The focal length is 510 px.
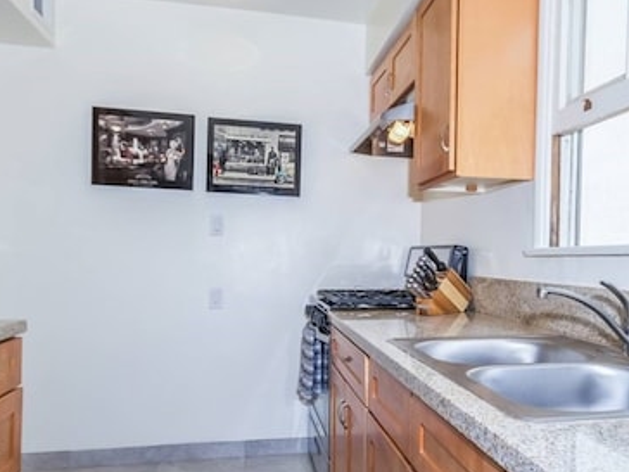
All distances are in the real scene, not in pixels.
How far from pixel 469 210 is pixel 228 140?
4.45 ft

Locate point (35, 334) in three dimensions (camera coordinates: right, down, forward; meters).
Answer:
(-1.40, 0.51, 2.79)

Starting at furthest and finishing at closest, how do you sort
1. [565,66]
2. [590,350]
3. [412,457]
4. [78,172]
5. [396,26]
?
1. [78,172]
2. [396,26]
3. [565,66]
4. [590,350]
5. [412,457]

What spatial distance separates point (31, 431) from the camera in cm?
279

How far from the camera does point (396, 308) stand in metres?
2.26

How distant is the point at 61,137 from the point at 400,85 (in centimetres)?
174

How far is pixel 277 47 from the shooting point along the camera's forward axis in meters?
2.98

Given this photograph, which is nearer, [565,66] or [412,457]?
[412,457]

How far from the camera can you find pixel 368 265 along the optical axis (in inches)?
117

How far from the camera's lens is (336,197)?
9.75ft

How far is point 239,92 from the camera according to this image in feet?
9.66

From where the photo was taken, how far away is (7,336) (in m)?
1.74

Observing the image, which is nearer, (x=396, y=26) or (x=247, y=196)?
(x=396, y=26)

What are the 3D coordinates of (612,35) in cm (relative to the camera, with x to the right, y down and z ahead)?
(95, -64, 156)

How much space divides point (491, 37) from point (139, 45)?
1923mm

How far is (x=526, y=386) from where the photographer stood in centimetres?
110

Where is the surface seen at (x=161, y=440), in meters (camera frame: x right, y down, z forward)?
(-0.81, 1.11, 2.82)

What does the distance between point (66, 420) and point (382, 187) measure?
2.11m

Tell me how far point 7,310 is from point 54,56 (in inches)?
51.4

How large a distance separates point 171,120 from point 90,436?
67.5 inches

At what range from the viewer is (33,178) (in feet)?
9.25

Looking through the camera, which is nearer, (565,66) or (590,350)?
(590,350)

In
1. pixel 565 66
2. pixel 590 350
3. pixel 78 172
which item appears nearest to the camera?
pixel 590 350
